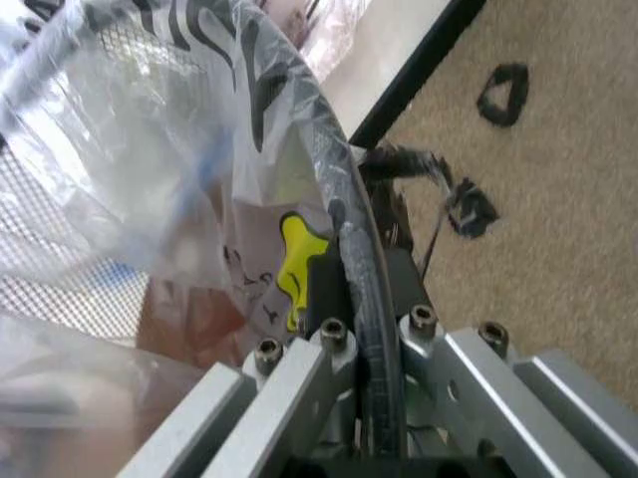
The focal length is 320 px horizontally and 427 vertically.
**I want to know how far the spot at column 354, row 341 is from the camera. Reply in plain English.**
The camera sees the spot at column 354, row 341 at a depth of 90 mm.

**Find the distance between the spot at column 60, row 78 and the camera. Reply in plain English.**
The estimated depth of the spot at column 60, row 78 from the camera is 148 mm.

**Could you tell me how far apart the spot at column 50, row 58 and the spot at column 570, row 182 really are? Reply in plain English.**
Measured point to point, the spot at column 50, row 58 and the spot at column 570, row 182 are 470 mm apart.

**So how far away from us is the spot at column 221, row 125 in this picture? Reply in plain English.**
The estimated depth of the spot at column 221, row 125 from the camera is 156 mm.

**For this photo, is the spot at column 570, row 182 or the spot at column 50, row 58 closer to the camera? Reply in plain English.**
Of the spot at column 570, row 182 and the spot at column 50, row 58, the shallower in depth is the spot at column 50, row 58.

